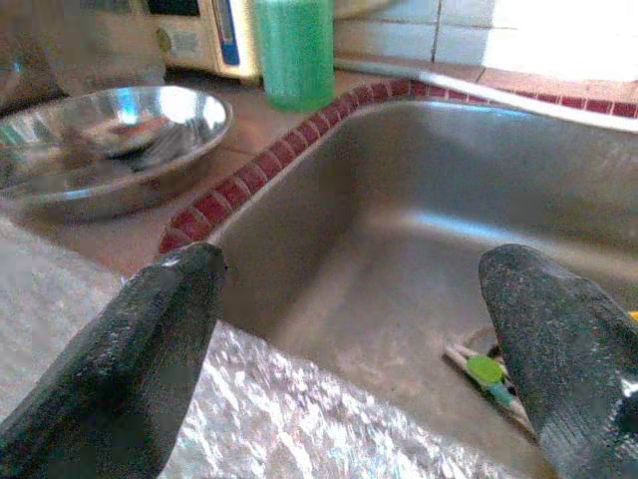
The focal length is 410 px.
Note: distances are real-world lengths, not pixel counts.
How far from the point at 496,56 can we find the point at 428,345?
30.0 cm

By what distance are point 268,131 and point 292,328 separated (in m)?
0.164

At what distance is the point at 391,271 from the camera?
39.6cm

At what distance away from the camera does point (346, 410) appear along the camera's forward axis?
11.1 cm

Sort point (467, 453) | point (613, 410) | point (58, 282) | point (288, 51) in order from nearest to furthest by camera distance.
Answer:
point (613, 410), point (467, 453), point (58, 282), point (288, 51)

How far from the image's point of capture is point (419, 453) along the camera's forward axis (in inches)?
3.94

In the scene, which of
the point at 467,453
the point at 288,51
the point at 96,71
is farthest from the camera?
the point at 96,71

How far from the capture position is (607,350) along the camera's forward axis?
61 millimetres

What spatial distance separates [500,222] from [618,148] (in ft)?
0.384

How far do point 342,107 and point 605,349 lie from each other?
325 millimetres

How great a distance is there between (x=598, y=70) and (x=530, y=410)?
1.370ft

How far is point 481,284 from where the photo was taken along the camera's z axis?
3.95 inches

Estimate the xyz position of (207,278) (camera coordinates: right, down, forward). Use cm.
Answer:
(-2.4, 1.0, 8.7)

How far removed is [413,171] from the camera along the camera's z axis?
1.350ft

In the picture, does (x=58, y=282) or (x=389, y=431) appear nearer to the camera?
(x=389, y=431)

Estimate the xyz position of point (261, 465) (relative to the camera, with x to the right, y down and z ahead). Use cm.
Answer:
(-1.4, 5.9, 10.1)

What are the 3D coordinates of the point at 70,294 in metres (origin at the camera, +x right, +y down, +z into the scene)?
(-0.095, 0.024, 0.153)

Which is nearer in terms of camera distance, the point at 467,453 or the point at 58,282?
the point at 467,453

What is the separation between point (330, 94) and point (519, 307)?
0.298m

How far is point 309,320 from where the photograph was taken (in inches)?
13.79

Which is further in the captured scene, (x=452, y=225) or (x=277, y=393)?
(x=452, y=225)

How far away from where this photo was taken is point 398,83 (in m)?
0.391

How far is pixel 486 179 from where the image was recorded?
0.390 m
